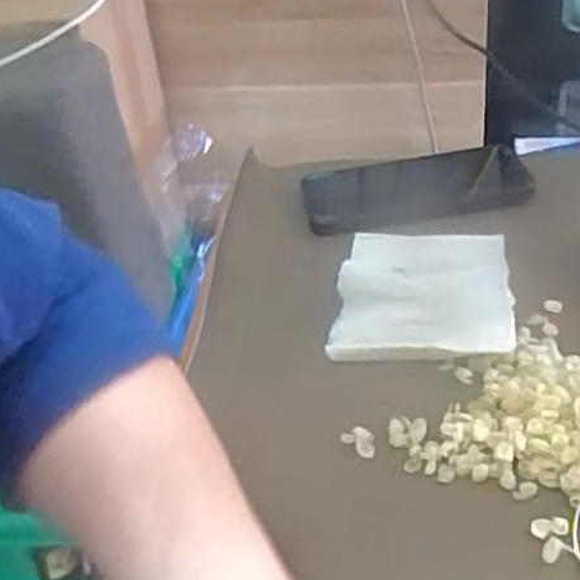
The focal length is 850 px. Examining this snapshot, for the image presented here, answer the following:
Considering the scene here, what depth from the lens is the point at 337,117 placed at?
3.495 ft

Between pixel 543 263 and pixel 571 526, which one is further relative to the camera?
pixel 543 263

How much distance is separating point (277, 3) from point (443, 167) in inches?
16.51

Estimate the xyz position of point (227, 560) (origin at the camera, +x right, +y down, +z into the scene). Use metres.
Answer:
(-0.019, 0.085, 0.291)

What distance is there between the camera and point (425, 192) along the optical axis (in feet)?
2.033

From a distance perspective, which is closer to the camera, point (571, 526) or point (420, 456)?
point (571, 526)

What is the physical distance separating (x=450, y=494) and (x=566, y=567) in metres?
0.061

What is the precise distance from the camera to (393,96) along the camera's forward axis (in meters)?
1.036

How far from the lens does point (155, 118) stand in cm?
104.7

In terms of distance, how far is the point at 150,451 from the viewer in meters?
0.312

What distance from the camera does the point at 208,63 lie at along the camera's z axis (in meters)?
1.030

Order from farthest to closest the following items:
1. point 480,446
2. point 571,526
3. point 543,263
point 543,263
point 480,446
point 571,526

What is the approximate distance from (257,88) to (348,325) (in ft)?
2.051

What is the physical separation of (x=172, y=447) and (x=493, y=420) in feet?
0.562

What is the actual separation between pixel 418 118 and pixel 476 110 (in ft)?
0.246

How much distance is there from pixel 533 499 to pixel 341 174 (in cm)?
33.0

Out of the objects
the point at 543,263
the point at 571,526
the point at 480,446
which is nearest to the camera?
the point at 571,526

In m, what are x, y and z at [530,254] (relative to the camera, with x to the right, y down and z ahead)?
(0.156, -0.023, 0.541)

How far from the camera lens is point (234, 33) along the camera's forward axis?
3.283 ft

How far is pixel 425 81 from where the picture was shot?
1015 mm

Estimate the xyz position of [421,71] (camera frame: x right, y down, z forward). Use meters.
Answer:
(0.159, -0.265, 1.004)

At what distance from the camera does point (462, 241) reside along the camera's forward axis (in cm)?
56.2
